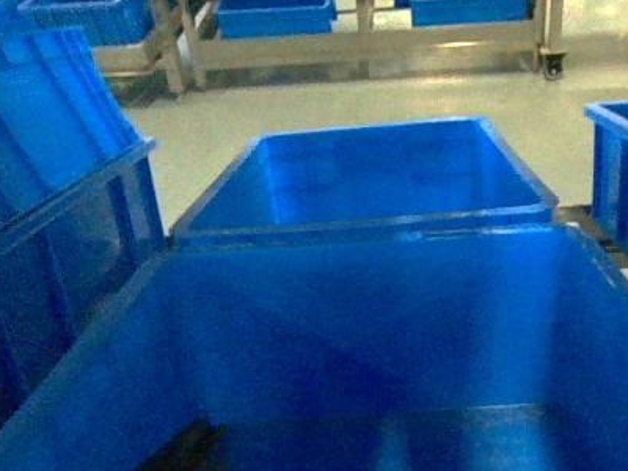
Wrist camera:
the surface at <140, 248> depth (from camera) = 86.4 cm
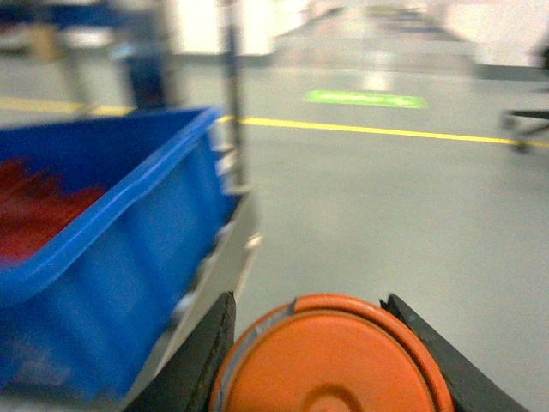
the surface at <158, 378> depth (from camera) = 6.6 cm
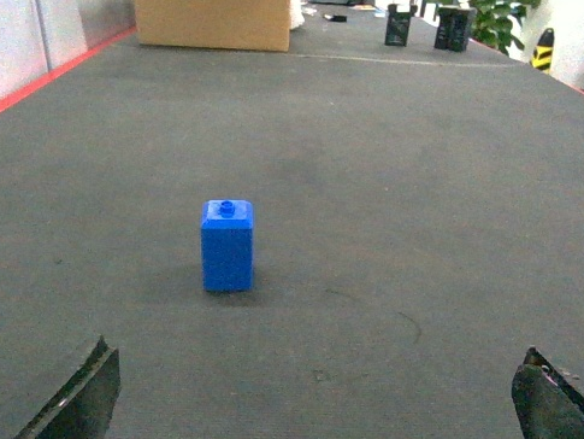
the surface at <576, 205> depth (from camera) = 64.6 cm
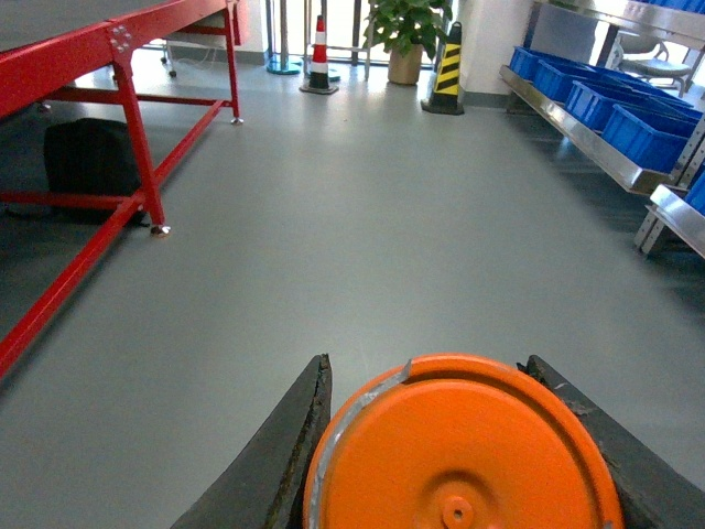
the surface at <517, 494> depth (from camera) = 6.7 cm
